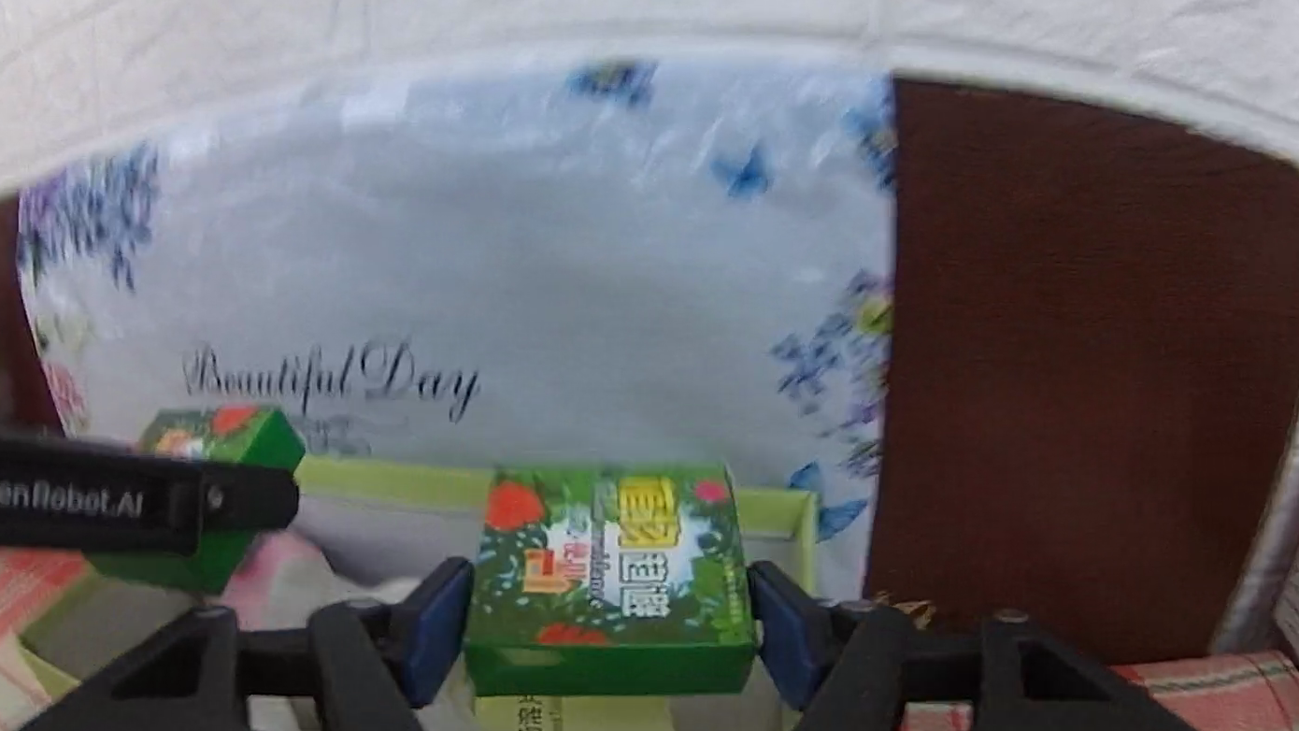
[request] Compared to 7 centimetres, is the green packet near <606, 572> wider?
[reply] no
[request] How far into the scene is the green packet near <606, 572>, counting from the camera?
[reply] Roughly 12.9 centimetres from the viewpoint.
